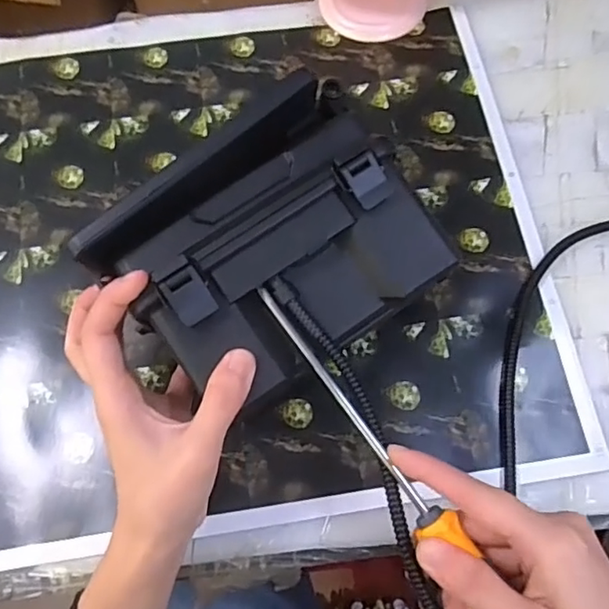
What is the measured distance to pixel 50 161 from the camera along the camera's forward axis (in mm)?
453

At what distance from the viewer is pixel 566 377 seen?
38.8 centimetres

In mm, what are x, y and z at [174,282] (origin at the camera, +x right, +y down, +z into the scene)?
(-66, -11, 298)

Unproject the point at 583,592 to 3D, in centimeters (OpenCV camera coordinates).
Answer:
(11.8, 12.2, 24.7)

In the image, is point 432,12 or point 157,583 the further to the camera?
point 432,12

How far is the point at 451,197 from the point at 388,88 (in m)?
0.108

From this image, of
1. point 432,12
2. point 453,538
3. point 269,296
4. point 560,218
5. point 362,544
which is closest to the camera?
point 453,538

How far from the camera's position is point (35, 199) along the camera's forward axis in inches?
17.34

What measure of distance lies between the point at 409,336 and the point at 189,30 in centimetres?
31.8

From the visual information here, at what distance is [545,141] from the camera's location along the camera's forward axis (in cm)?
45.4

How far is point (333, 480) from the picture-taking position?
0.377 metres

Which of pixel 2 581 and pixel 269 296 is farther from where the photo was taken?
pixel 2 581

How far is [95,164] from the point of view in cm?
45.4

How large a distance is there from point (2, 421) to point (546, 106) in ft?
1.527

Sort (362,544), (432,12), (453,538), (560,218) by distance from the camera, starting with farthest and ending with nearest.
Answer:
(432,12), (560,218), (362,544), (453,538)

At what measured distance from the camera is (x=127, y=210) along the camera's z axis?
30.3cm

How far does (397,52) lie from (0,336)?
38.0 centimetres

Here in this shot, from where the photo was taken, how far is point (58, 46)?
0.495m

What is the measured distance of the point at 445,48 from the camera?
0.486 metres

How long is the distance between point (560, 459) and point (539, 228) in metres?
0.163

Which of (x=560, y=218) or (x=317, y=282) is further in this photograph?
(x=560, y=218)

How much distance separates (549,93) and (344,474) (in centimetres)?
34.0

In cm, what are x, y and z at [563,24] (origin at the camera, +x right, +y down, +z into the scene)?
(21.7, -23.5, 49.0)
